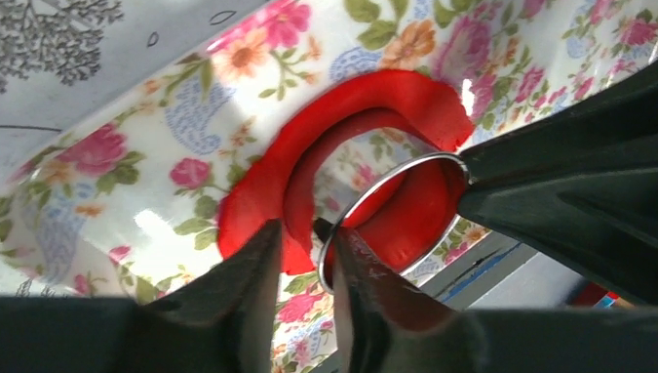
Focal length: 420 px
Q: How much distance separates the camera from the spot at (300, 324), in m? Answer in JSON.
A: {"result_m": 0.247}
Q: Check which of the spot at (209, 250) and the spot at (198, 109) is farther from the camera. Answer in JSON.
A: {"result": "spot at (209, 250)"}
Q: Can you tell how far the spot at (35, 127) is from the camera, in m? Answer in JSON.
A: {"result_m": 0.103}
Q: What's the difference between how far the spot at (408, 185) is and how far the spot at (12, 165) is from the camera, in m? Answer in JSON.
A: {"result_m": 0.079}
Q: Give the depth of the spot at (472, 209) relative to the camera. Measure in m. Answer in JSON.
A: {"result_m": 0.159}
